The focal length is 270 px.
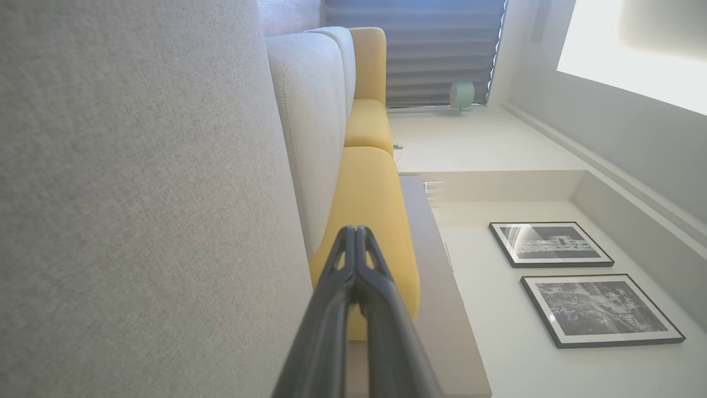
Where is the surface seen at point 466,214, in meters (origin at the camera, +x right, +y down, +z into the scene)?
(0.871, 0.025, 2.080)

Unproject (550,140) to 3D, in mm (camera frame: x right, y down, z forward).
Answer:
(1862, -669, 2497)

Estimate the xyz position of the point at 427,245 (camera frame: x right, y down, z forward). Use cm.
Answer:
(39.2, 18.1, 142.7)

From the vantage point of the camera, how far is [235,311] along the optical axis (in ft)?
0.80

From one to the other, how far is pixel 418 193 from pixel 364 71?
4.962 feet

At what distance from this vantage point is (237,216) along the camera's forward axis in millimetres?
247

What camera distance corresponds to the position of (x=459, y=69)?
3.37m

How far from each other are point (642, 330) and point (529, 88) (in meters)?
2.67

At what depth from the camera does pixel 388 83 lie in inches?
138.26

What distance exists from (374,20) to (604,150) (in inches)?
105.58

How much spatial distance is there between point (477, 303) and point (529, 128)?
2.25 m

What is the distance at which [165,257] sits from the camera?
165mm

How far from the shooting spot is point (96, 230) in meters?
0.12

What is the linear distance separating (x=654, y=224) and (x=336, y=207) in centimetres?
188.2

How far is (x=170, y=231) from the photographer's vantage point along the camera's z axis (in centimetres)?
16.9

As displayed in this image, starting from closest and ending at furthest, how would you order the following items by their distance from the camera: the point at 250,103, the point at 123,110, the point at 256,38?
the point at 123,110 < the point at 250,103 < the point at 256,38

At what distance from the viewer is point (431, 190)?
2.14 m

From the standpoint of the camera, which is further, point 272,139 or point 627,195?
point 627,195

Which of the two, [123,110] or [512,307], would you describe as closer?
[123,110]

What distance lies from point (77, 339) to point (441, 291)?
1.21m

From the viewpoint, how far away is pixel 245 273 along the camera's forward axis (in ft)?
0.85

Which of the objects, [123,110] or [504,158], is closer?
[123,110]

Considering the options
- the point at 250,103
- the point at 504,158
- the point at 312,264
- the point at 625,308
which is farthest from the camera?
the point at 504,158
